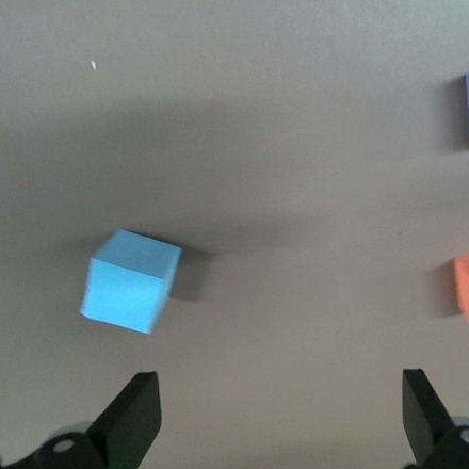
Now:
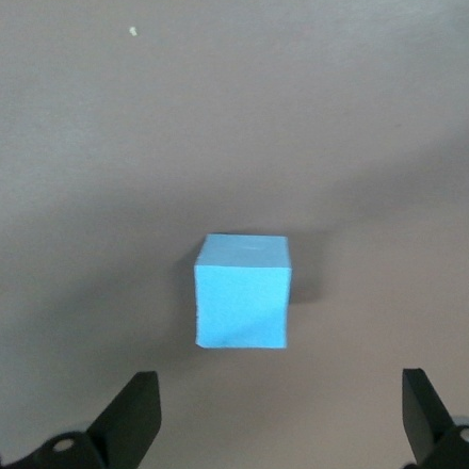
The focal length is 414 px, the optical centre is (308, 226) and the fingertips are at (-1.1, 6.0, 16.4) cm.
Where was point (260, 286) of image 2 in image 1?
[137, 285]
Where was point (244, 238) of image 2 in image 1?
[146, 241]
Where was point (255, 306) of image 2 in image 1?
[131, 298]
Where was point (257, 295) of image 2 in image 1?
[134, 291]
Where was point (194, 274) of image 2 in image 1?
[89, 263]
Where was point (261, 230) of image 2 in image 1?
[163, 237]
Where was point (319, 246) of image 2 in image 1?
[205, 262]
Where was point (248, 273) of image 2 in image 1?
[130, 274]
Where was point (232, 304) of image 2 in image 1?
[114, 292]
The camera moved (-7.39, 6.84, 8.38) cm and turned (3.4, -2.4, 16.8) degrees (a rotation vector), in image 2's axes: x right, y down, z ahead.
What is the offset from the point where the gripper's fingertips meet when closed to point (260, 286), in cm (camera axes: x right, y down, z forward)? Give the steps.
Same point in image 1: (137, 285)
Lens distortion: small
With the camera's turn undone = (137, 285) rotated by (-3.4, 2.4, -16.8) degrees = (182, 353)
Parallax in x = 182 - 260 = -78 px
Pixels from centre = 182 - 308 = -126 px
Depth = (focal length × move right - pixels from centre × move ahead) / parallax = (414 × (-7.39) - (-126) × 8.38) / (-78) = (-3059.46 - (-1055.88)) / (-78) = -2003.58 / (-78) = 25.7 cm
Right of the camera = (x - centre x) × depth / focal length = (260 - 308) × 25.7 / 414 = -3.0 cm
Down from the camera = (y - centre y) × depth / focal length = (286 - 226) × 25.7 / 414 = 3.7 cm
From the fingertips = (right, down, depth) - fingertips = (-3.0, 3.7, 25.7) - (-1.1, 6.0, 16.4) = (-1.9, -2.3, 9.3) cm
If I closed now, would that point be between the fingertips? no
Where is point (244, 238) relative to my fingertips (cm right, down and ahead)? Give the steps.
Same point in image 1: (146, 241)
Lens distortion: small
With the camera's turn undone = (146, 241) rotated by (-3.4, 2.4, -16.8) degrees = (179, 308)
Parallax in y = 308 - 238 = 70 px
Pixels from centre = 308 - 226 = 82 px
Depth = (focal length × move down - pixels from centre × move ahead) / parallax = (414 × 6.84 - 82 × 8.38) / 70 = (2831.76 - 687.16) / 70 = 2144.6 / 70 = 30.6 cm
Right of the camera = (x - centre x) × depth / focal length = (244 - 308) × 30.6 / 414 = -4.7 cm
Down from the camera = (y - centre y) × depth / focal length = (238 - 226) × 30.6 / 414 = 0.9 cm
From the fingertips = (right, down, depth) - fingertips = (-4.7, 0.9, 30.6) - (-1.1, 6.0, 16.4) = (-3.6, -5.1, 14.2) cm
If I closed now, would that point be between the fingertips? no
